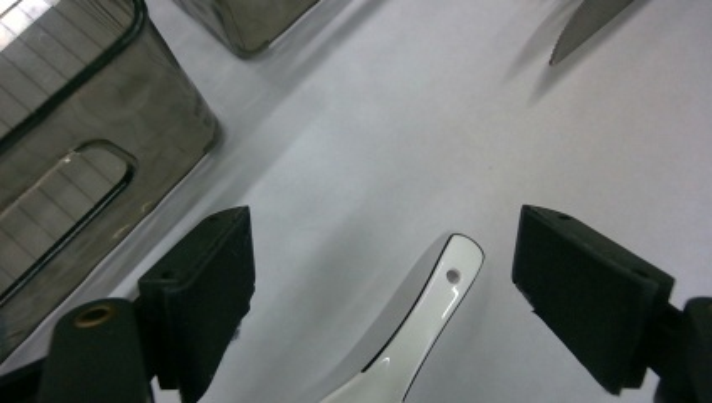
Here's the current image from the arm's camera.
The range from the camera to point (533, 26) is 7.2 in.
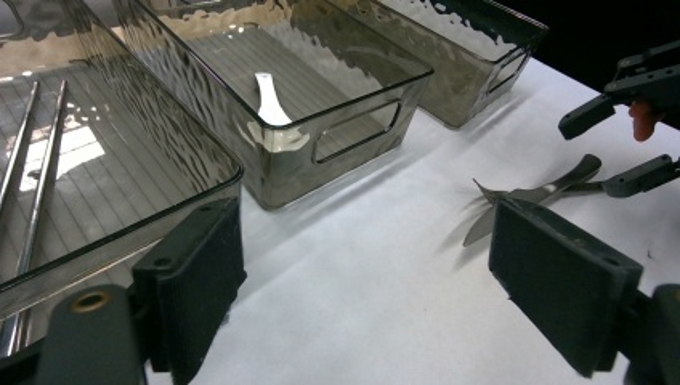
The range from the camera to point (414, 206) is 10.9 in.
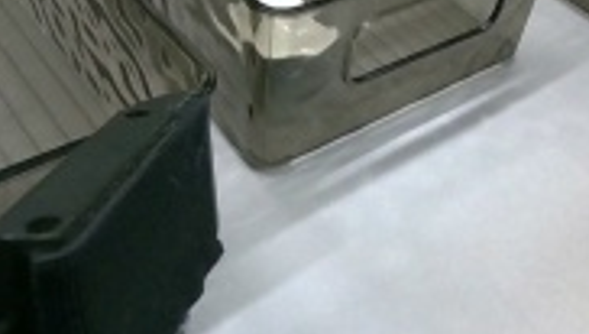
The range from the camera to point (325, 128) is 10.8 in.
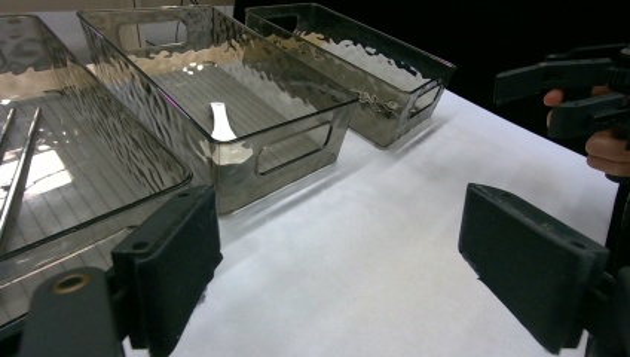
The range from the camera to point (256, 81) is 15.9 in.
